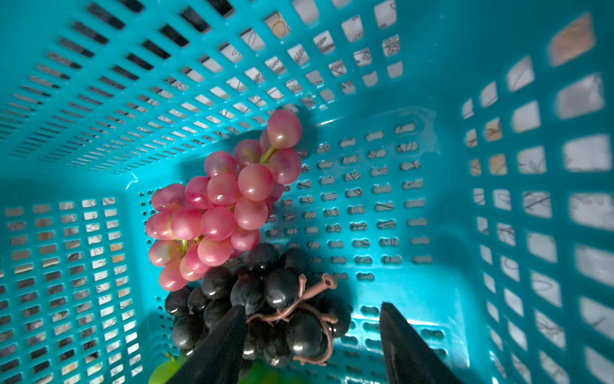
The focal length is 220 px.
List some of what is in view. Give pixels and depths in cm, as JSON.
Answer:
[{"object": "teal basket", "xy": [431, 82], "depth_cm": 10.4}]

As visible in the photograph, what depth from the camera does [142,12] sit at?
0.229 ft

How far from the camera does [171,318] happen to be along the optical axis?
0.209 m

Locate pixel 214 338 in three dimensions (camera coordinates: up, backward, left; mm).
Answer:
(-47, -74, 33)

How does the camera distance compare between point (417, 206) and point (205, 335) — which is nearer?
point (417, 206)

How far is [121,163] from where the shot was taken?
0.622 feet

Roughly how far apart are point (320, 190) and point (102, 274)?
222 mm

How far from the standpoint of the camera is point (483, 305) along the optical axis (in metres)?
0.103

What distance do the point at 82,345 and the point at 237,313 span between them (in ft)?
0.658

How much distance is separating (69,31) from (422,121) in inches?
5.69

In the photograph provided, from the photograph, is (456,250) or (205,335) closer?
(456,250)

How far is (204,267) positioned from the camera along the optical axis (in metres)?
0.138

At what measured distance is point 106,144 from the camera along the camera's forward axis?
155 millimetres

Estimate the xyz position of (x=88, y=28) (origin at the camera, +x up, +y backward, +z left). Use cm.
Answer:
(5.6, -7.8, 8.0)

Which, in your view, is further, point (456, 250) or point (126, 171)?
point (126, 171)

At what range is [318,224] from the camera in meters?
0.138

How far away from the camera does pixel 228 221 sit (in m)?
0.124
